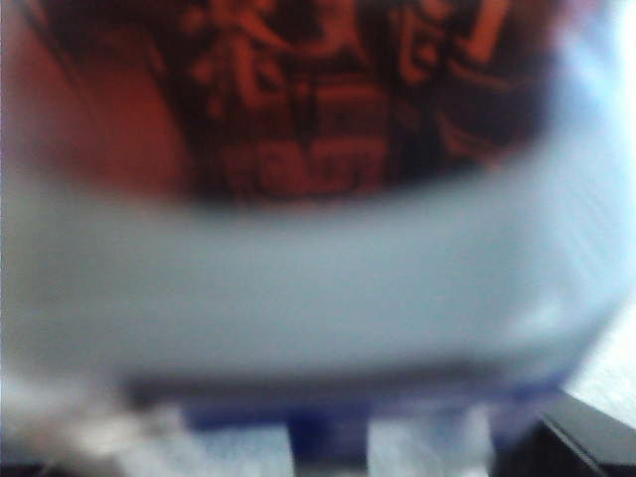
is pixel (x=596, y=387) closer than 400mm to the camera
yes
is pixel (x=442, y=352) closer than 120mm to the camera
no
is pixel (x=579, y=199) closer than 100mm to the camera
no
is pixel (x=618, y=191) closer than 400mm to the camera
yes
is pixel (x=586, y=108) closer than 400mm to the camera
yes
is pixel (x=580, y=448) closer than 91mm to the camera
yes
